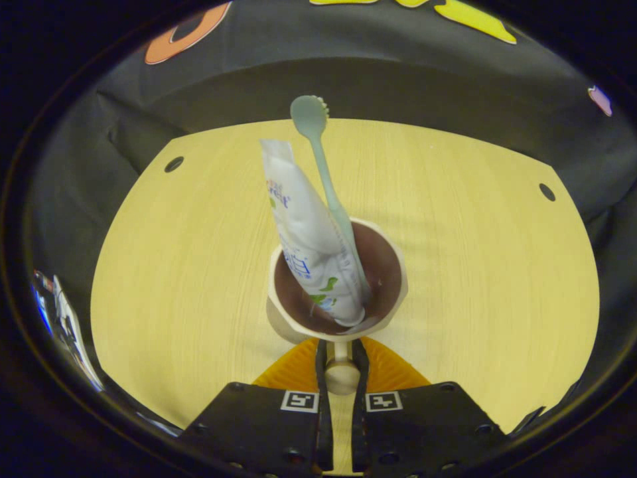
Of point (426,345) and the worktop located at (480,266), the more remote from the camera is the worktop located at (480,266).
The z-distance from the camera to point (380,388) is 7.2 cm.
Point (260,126) appears at a camera distance of 38.5 cm.
In this image, the depth of point (517,257) is roughly 19.5 cm.
In camera coordinates, point (428,153) has a depth of 29.7 cm.
Relative to the camera, point (525,271) sits at a depth of 18.3 cm.
